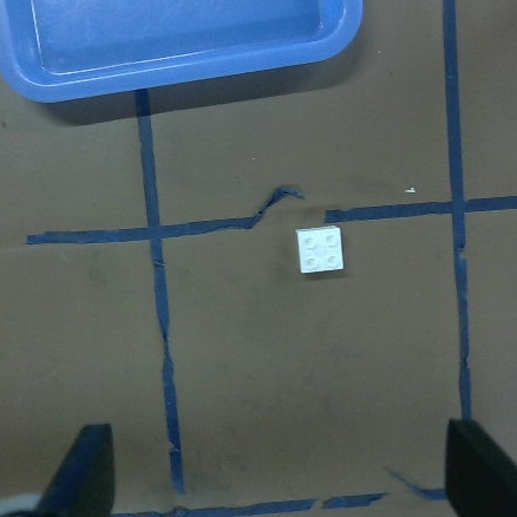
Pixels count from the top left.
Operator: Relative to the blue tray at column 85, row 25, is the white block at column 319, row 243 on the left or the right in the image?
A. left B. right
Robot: B.
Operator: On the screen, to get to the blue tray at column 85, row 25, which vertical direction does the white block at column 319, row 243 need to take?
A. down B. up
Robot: B.
